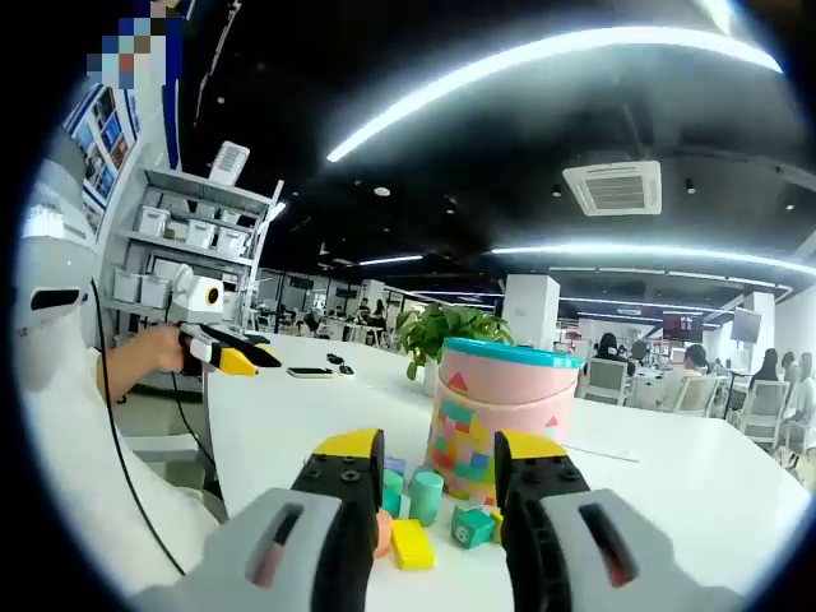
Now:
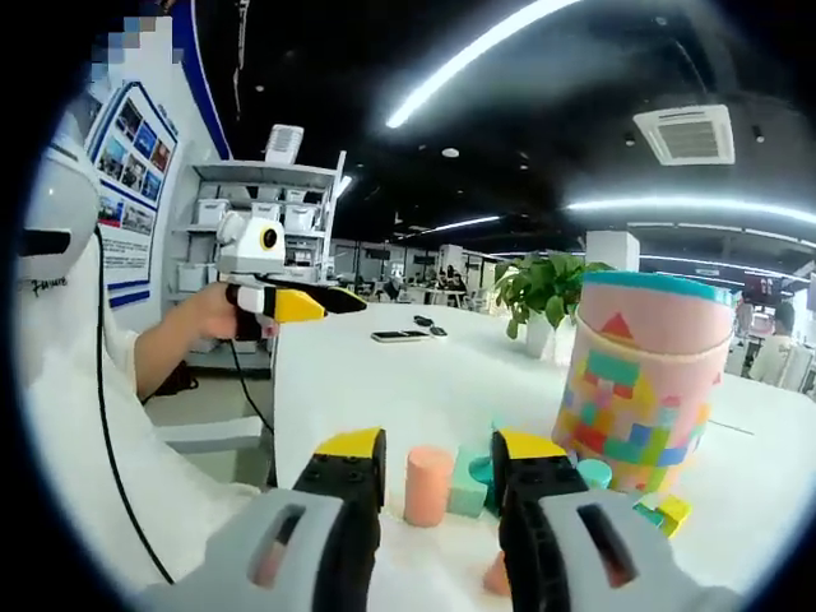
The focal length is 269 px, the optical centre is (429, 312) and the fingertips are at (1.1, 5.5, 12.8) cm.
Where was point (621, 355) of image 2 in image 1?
[461, 402]
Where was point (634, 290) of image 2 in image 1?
[471, 356]
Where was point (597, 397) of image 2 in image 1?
[445, 431]
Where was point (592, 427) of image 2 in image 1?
[445, 454]
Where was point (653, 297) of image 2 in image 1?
[484, 362]
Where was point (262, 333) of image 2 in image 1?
[202, 372]
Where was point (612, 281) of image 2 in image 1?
[459, 347]
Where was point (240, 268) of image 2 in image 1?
[189, 319]
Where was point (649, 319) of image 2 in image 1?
[480, 378]
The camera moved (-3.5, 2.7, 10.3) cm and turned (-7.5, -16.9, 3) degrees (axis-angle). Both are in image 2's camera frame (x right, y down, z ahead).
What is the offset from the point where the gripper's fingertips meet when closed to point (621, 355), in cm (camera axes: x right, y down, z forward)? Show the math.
Match in image 1: (461, 402)
Lens distortion: too large to triangulate
Depth by eye ~ 18.2 cm
Right of the camera ~ 16.2 cm
Down from the camera ~ 3.6 cm
From the fingertips = (right, down, depth) - fingertips = (16.2, 3.6, 18.2) - (1.1, 5.5, 12.8) = (15.1, -1.9, 5.4) cm
Between the fingers? no
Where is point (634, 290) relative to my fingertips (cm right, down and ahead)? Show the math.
Match in image 1: (471, 356)
Lens distortion: too large to triangulate
Depth by eye ~ 17.5 cm
Right of the camera ~ 17.1 cm
Down from the camera ~ -1.8 cm
From the fingertips = (right, down, depth) - fingertips = (17.1, -1.8, 17.5) - (1.1, 5.5, 12.8) = (16.0, -7.3, 4.7) cm
Between the fingers? no
